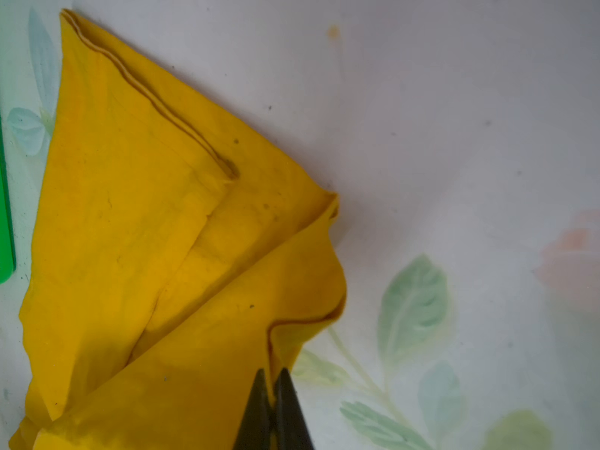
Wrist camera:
1. Depth estimate for pixel [441, 99], please. Give it in cm. No need to be exact. Answer in JSON.
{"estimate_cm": 10}
2. If you measured straight from pixel [126, 173] to pixel [149, 231] with a ruler, what would you get in cm? No need to be exact. Answer in JSON.
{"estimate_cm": 4}
3. In three-dimensional space, how far apart are pixel [269, 150] and pixel [453, 418] in cm? No need to be exact. Answer in JSON.
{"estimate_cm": 14}
4. Let me check the distance from pixel [217, 233] to pixel [273, 162]. Give it in cm. No need to be exact. Answer in JSON.
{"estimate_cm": 5}
5. Determine whether pixel [453, 418] or pixel [149, 231] is closer to the camera. Answer in JSON.
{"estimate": "pixel [453, 418]"}
